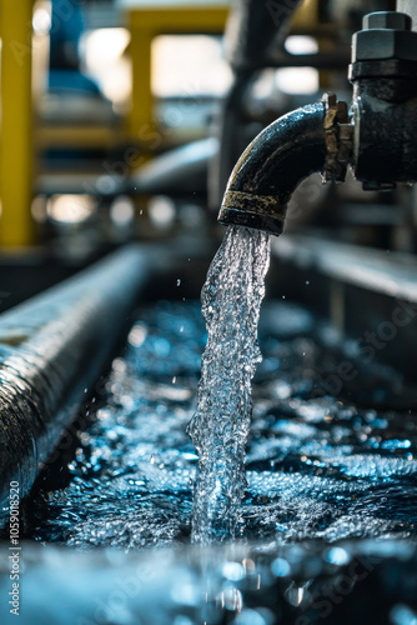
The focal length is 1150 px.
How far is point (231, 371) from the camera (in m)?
0.93
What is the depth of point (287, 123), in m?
0.81
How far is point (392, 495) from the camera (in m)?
0.87
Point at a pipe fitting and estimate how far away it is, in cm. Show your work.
Pixel: (287, 164)
Edge pixels: (225, 224), (346, 106)
Apparent size = √((346 − 225)² + (224 − 106)²) = 169 px
True size ≈ 11.9 cm
Depth = focal length × true size ÷ apparent size = 1150 × 11.9 ÷ 169 = 81.0 cm
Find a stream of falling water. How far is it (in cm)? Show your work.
Pixel: (226, 379)
Edge pixels: (209, 541), (244, 229)
Apparent size = √((244 − 209)² + (541 − 229)²) = 314 px
True size ≈ 24.8 cm
Depth = focal length × true size ÷ apparent size = 1150 × 24.8 ÷ 314 = 90.8 cm
